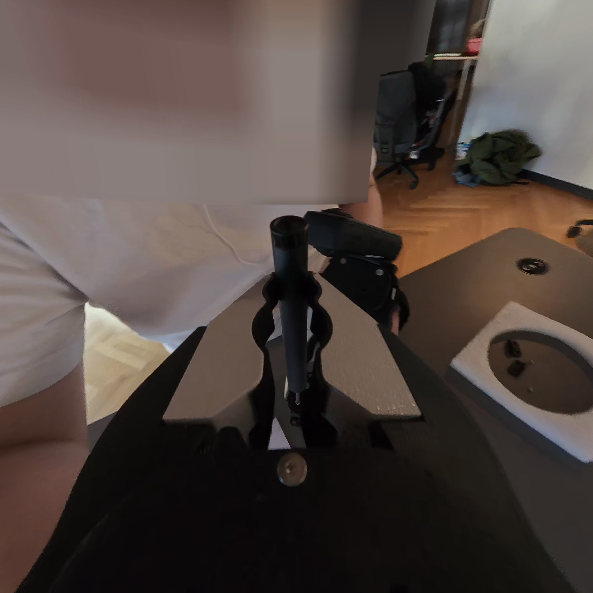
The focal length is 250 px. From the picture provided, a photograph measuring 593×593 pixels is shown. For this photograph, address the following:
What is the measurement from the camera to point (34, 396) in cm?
21.0

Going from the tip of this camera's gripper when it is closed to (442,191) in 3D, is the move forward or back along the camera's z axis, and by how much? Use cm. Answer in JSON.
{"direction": "forward", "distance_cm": 215.4}

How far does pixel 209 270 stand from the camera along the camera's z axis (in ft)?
0.978

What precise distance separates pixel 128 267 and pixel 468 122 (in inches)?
126.87

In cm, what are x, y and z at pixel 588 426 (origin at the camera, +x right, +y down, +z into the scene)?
(24.7, 11.1, 21.1)

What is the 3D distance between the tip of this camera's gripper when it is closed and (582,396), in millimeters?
304

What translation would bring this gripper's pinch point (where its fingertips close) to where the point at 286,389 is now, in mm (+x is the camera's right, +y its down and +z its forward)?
(-9, 117, 124)

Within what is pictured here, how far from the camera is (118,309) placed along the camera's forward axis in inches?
10.85

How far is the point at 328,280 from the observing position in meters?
0.254

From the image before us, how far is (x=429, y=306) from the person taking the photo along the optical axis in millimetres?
335

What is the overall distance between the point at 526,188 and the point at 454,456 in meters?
2.908

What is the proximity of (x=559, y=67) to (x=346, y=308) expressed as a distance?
2812mm

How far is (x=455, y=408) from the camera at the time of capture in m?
0.065

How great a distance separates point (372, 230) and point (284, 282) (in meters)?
0.101

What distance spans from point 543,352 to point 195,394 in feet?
1.169

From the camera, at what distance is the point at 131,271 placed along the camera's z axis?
10.33 inches

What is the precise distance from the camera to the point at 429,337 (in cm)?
30.7

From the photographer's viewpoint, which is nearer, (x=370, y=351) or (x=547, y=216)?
(x=370, y=351)

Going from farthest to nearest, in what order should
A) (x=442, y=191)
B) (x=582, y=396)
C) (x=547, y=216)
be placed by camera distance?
(x=442, y=191), (x=547, y=216), (x=582, y=396)

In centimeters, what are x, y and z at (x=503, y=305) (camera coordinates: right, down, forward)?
(25.9, 1.1, 31.2)

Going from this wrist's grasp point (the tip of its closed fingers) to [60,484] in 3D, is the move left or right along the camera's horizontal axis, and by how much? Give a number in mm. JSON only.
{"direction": "left", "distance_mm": 173}

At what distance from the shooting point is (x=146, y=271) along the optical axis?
0.269 meters

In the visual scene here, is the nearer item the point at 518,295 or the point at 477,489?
the point at 477,489

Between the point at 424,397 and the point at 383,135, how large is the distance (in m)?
2.568

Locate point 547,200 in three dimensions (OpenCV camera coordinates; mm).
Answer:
(1937, -742, 1918)

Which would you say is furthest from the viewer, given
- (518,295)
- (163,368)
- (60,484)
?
(518,295)
